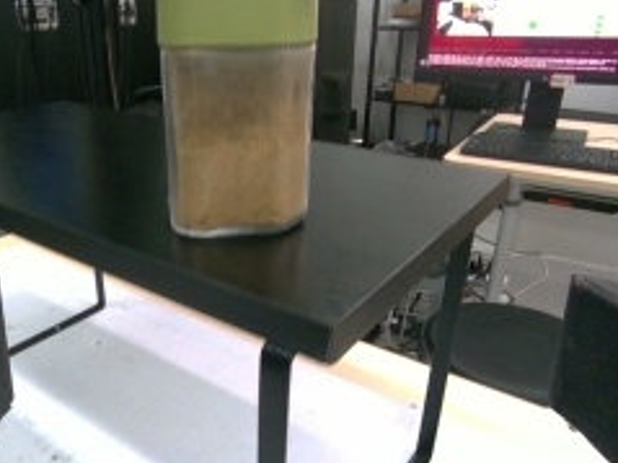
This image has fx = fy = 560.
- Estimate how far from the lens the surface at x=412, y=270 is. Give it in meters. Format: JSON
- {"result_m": 0.214}
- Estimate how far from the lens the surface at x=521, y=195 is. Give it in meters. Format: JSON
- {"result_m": 1.658}
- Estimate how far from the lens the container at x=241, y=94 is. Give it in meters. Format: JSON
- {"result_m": 0.205}
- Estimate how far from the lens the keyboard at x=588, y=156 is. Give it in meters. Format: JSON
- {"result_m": 1.283}
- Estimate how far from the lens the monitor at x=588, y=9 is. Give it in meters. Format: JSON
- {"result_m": 1.315}
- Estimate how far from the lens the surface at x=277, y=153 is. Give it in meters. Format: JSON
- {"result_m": 0.218}
